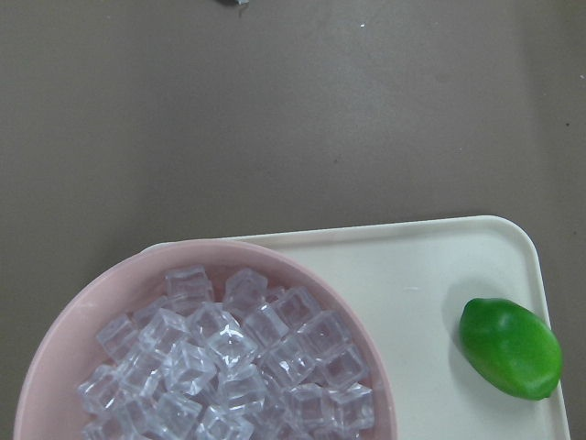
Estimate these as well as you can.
1. Camera distance of the spot at (368, 208) in millimeters? Number only.
334
2. Does the spot at (20, 214) lie farther from the camera than the spot at (180, 371)?
Yes.
3. In this photo, does the spot at (467, 273) lie less than 140 millimetres from the point the shot was taken from?
No.
4. The spot at (219, 17) and the spot at (368, 208): distance in millimeters? Number only.
213
5. The spot at (560, 247) vs the spot at (219, 17): is the first one nearer the camera?
Yes.
6. So how far away from us is the spot at (506, 227) in this picture in millimeters? Number only.
320
7. distance from the spot at (180, 371) to the spot at (467, 273) in millimeters? Number only.
214
